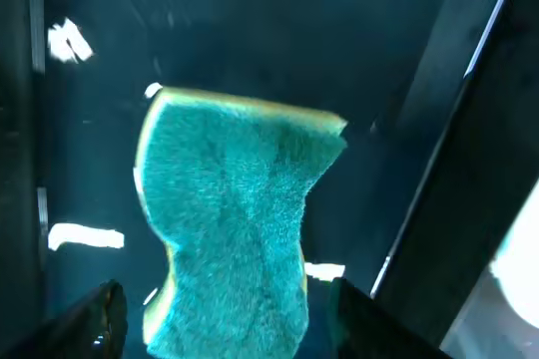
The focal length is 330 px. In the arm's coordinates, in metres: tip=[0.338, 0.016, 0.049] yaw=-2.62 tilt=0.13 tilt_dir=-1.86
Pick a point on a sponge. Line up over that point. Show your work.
Sponge: at (232, 219)
Where the gripper would land: (218, 245)
Error right in the picture ≈ 0.005 m
Error up in the picture ≈ 0.011 m
Picture right, in the arm's axes = (cos(yaw), sin(yaw)) = (cos(-2.62), sin(-2.62)) = (-0.867, -0.498)
Picture up, in the arm's axes = (-sin(yaw), cos(yaw)) = (0.498, -0.867)
Move = error right · picture right + error up · picture up = 0.005 · (-0.867, -0.498) + 0.011 · (0.498, -0.867) = (0.001, -0.012) m
Target = tip + move = (0.338, 0.016) + (0.001, -0.012) = (0.339, 0.004) m
Distance to move = √(0.001² + (-0.012)²) = 0.012 m
Lined up already (within 0.02 m)? 0.012 < 0.02, so yes
